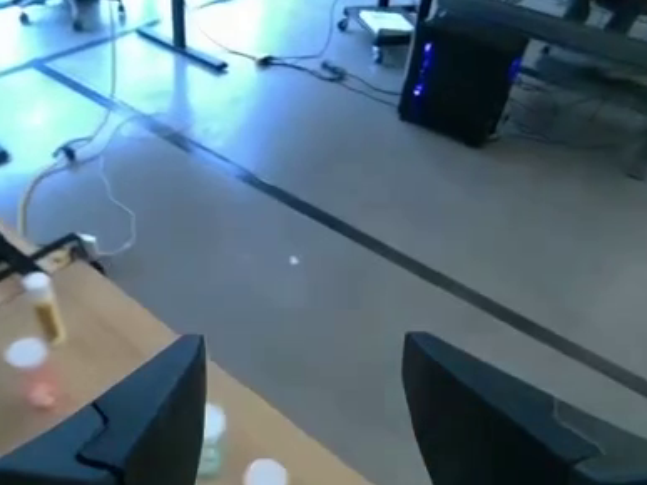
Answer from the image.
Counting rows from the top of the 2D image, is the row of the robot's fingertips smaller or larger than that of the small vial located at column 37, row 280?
Larger
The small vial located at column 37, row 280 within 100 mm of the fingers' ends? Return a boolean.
False
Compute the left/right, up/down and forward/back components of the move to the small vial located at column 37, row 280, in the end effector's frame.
187 mm to the left, 105 mm down, 293 mm forward
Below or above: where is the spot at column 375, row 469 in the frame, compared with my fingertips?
Below
